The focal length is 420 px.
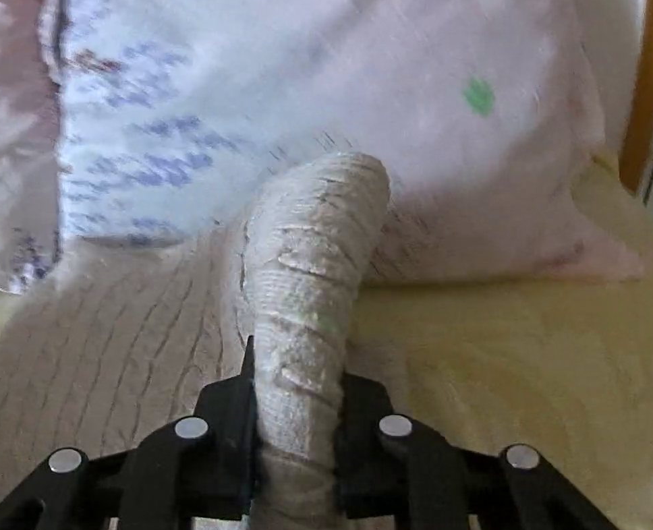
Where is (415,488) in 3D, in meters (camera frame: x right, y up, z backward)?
(0.016, -0.039, -0.064)

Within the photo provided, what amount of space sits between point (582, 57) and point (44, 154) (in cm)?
46.4

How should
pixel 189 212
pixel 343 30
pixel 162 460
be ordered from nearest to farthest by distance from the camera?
1. pixel 162 460
2. pixel 343 30
3. pixel 189 212

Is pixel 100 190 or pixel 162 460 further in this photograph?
pixel 100 190

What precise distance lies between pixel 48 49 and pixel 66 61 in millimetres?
30

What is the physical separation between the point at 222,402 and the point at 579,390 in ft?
0.72

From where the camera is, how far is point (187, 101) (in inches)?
8.95

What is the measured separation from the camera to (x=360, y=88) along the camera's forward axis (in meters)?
0.22

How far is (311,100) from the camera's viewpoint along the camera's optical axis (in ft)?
0.73

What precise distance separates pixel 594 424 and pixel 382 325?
0.15 m

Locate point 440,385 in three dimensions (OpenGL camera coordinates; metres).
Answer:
(0.066, -0.069, -0.227)

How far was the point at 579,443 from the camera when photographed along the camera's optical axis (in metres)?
0.18

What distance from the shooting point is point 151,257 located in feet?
0.80

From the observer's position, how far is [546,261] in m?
0.28

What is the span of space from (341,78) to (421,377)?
17.7cm

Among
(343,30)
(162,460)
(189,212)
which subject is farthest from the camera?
(189,212)

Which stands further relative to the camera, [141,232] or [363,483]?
[141,232]

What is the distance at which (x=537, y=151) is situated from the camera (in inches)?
9.44

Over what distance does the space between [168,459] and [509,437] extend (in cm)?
18.9

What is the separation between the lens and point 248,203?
0.24 m

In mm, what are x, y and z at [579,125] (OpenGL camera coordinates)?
(207, 109, -279)

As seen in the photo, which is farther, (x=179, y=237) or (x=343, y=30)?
(x=179, y=237)

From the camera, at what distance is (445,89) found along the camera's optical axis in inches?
8.66
